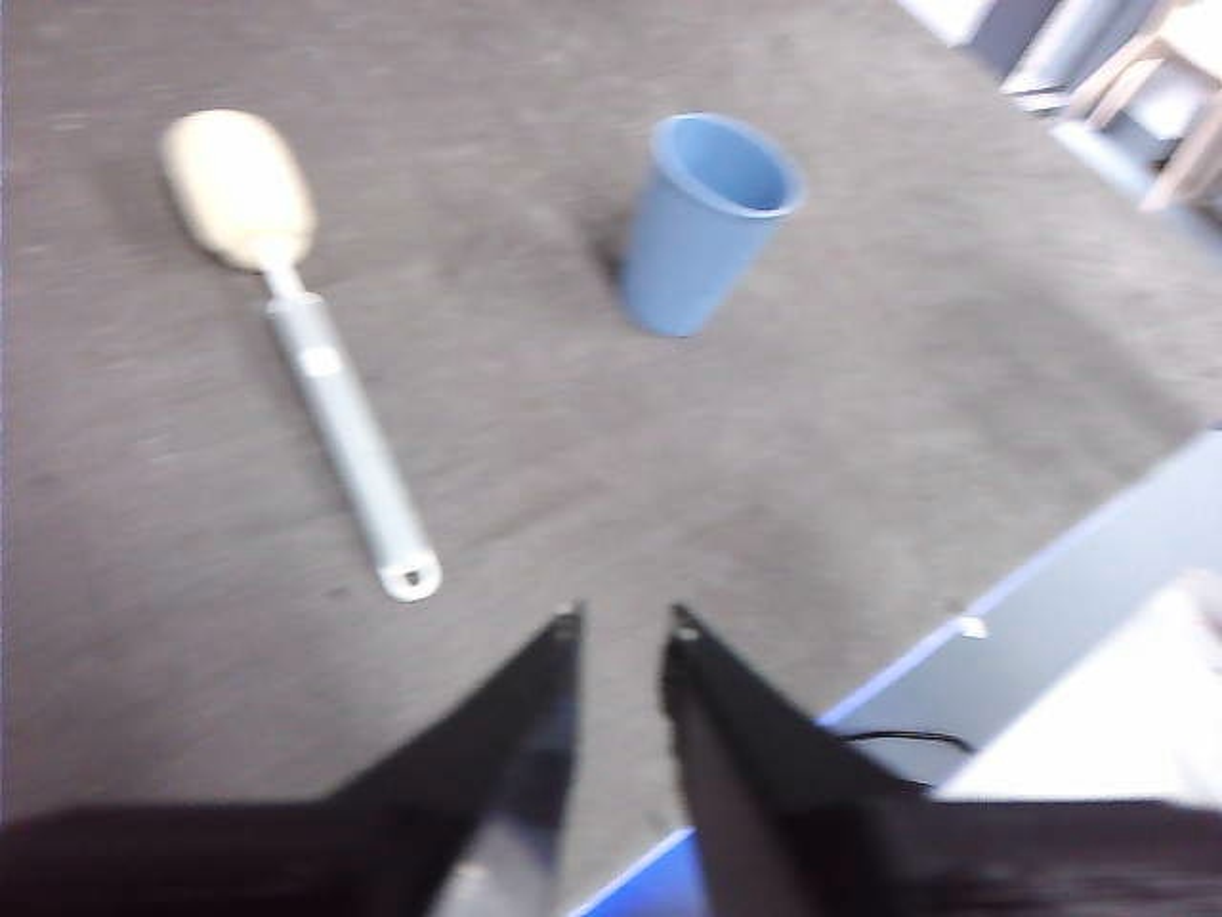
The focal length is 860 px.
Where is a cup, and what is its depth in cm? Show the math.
Location: (697, 239)
Edges: (689, 334), (738, 120)
Size in pixels = √((738 - 689)² + (334 - 120)²) = 220 px
Physical size ≈ 12.2 cm
Distance = focal length · physical size / size in pixels = 860 · 12.2 / 220 = 47.7 cm
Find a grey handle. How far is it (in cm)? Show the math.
Location: (409, 572)
Edges: (330, 456), (381, 435)
Size in pixels = √((381 - 330)² + (456 - 435)²) = 55 px
Physical size ≈ 2.4 cm
Distance = focal length · physical size / size in pixels = 860 · 2.4 / 55 = 37.5 cm
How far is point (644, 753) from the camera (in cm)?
36.3
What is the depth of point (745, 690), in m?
0.102
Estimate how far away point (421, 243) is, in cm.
49.6
